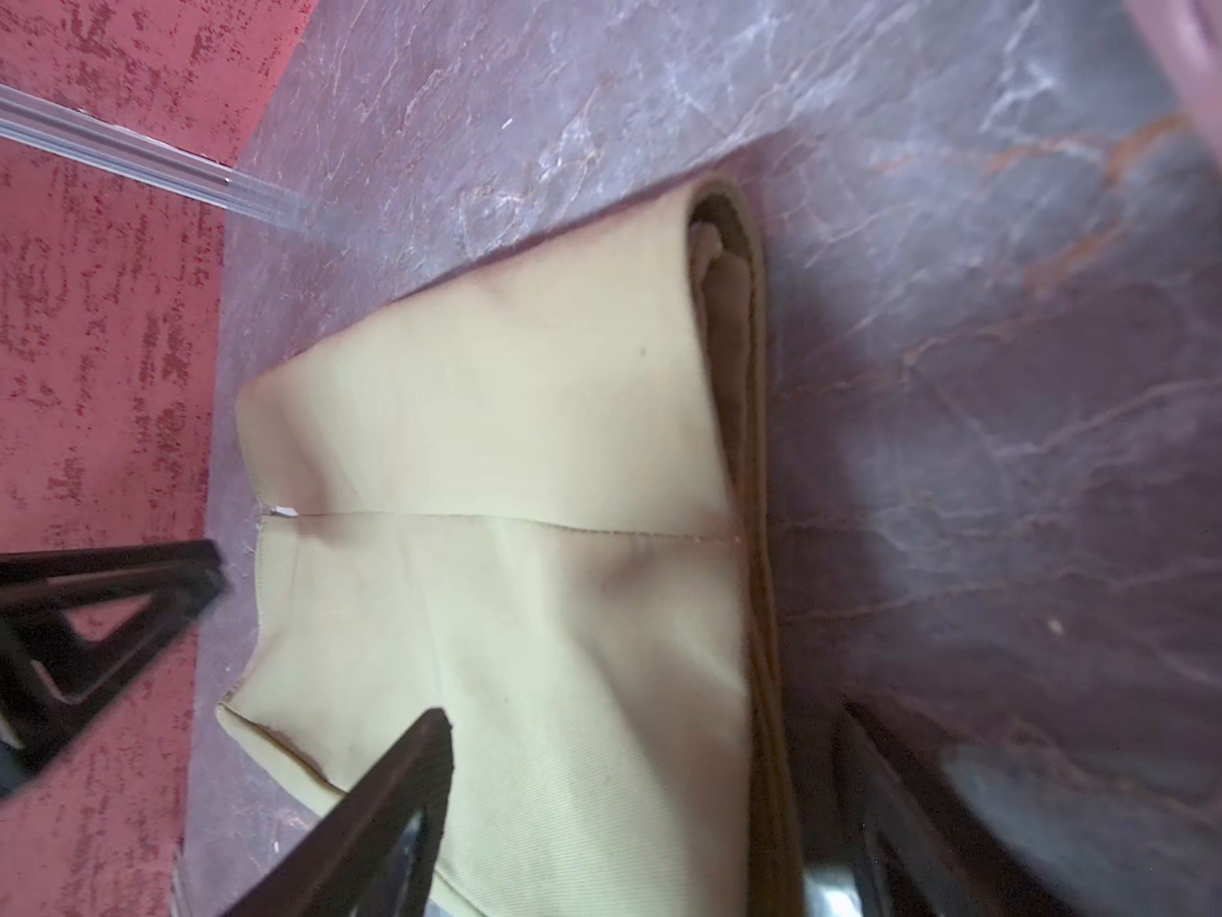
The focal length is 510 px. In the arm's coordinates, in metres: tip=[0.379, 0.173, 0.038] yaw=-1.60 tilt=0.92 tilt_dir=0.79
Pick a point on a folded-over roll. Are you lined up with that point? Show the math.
Folded-over roll: pixel (510, 447)
Spot straight below the gripper: (725, 703)
Error right in the picture ≈ -0.052 m
Error up in the picture ≈ 0.056 m
Picture right, in the arm's axes = (cos(yaw), sin(yaw)) = (cos(-1.60), sin(-1.60)) = (-0.029, -1.000)
Picture up, in the arm's axes = (-sin(yaw), cos(yaw)) = (1.000, -0.029)
Move = error right × picture right + error up × picture up = -0.052 × (-0.029, -1.000) + 0.056 × (1.000, -0.029) = (0.058, 0.050) m
Target = tip + move = (0.379, 0.173) + (0.058, 0.050) = (0.437, 0.223) m
Distance to move = √(0.058² + 0.050²) = 0.077 m
Lined up (within 0.02 m)? 0.077 ≥ 0.02, so no
